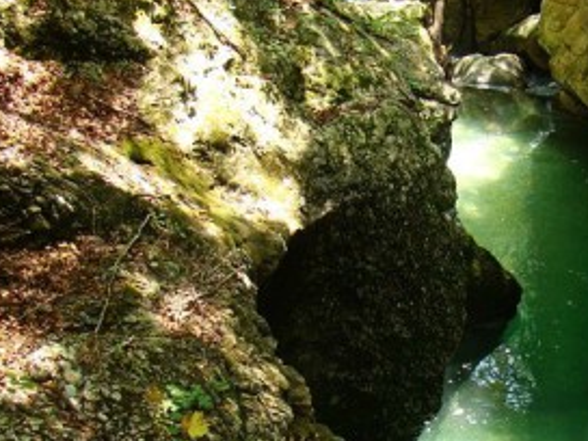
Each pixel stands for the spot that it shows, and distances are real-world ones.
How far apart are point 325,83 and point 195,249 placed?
3.54 m

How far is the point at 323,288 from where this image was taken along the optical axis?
954 cm

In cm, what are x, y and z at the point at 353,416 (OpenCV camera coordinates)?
(72, 238, 1022)

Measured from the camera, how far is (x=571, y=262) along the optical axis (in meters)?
14.8

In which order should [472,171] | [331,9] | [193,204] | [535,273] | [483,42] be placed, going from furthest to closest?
1. [483,42]
2. [472,171]
3. [535,273]
4. [331,9]
5. [193,204]

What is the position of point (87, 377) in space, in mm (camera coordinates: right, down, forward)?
(-1354, 1053, 5835)

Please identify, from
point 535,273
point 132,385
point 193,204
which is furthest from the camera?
point 535,273

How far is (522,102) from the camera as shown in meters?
19.4

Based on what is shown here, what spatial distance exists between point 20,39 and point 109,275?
7.90 ft

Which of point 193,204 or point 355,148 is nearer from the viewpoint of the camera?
point 193,204

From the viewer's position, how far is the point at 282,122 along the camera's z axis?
9291 millimetres

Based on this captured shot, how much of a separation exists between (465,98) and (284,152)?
11.5 m

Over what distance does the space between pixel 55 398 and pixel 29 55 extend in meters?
3.43

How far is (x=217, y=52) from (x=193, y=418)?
4.39 m

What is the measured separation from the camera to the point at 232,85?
9059 millimetres

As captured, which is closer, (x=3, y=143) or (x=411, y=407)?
(x=3, y=143)

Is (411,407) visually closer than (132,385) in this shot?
No

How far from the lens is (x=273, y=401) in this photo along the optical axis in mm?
6716

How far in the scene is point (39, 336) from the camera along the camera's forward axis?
6.05 m

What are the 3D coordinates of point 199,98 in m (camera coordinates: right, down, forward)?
(-0.88, -1.17, 8.70)

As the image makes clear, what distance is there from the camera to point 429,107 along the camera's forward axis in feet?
38.5

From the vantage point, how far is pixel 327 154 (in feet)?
31.0

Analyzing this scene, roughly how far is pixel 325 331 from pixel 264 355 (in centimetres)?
273
